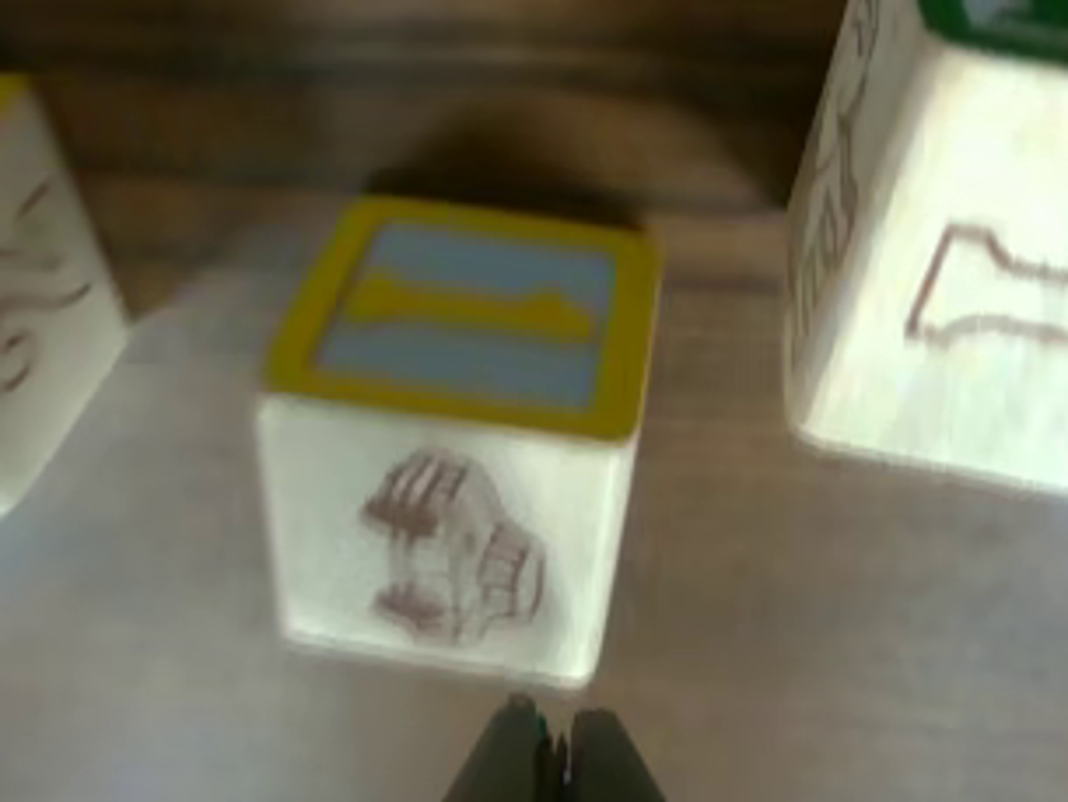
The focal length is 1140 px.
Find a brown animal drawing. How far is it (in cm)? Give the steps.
Location: (463, 590)
Edges: (389, 555), (531, 533)
Apparent span = sqrt((531 - 389)^2 + (555 - 533)^2) = 144 px
True span ≈ 1.2 cm
Depth = focal length * true span / apparent span = 1140 * 1.2 / 144 = 9.5 cm
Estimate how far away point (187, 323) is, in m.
0.12
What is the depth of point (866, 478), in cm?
12.2
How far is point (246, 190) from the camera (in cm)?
11.1
